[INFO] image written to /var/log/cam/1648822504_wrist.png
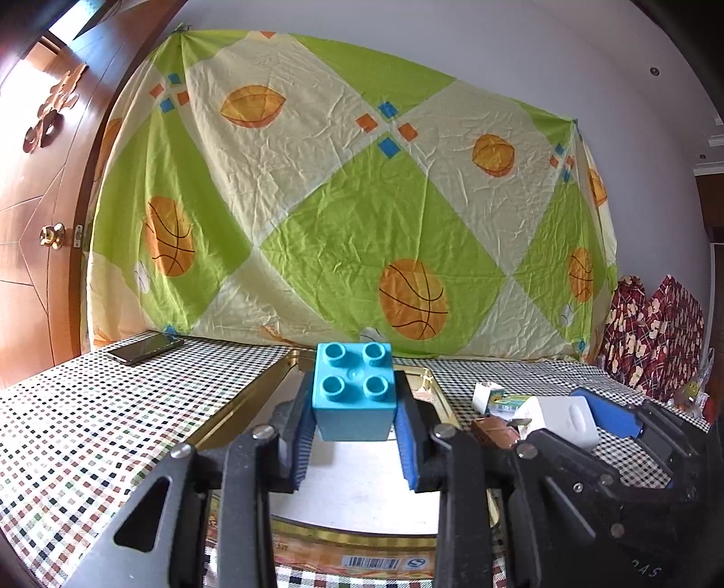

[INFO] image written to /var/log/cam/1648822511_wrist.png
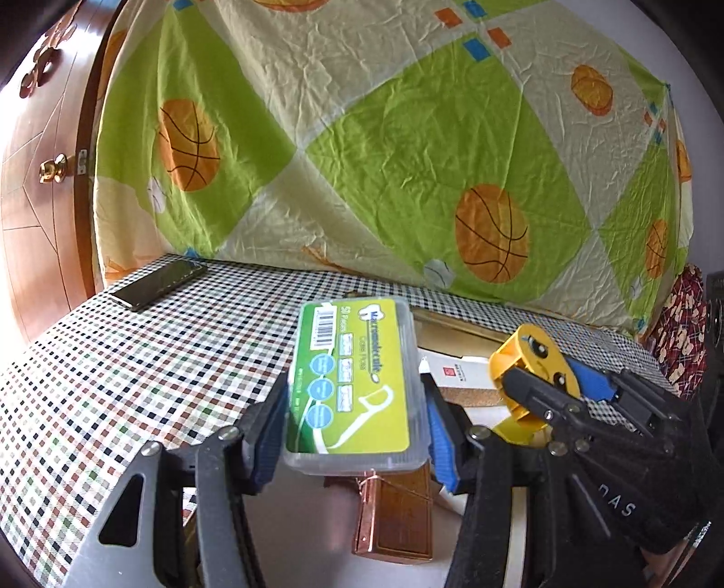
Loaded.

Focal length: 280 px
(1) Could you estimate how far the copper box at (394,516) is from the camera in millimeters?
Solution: 110 millimetres.
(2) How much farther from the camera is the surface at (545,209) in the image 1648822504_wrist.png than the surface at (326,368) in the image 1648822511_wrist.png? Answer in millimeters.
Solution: 462 millimetres.
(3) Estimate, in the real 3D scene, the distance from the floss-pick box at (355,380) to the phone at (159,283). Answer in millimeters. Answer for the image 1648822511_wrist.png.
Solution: 370 millimetres.
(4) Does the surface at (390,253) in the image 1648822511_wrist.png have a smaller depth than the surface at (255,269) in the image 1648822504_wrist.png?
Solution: Yep.
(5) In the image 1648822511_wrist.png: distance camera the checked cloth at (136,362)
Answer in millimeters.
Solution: 201 millimetres.
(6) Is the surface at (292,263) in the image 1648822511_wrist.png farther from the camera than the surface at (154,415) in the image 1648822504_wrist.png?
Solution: Yep.
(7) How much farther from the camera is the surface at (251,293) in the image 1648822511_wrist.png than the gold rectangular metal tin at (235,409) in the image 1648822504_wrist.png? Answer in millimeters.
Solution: 142 millimetres.
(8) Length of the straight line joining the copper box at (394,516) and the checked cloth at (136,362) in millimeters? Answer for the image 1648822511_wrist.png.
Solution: 252 millimetres.
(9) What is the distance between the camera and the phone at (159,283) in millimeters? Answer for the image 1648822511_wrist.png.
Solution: 329 millimetres.
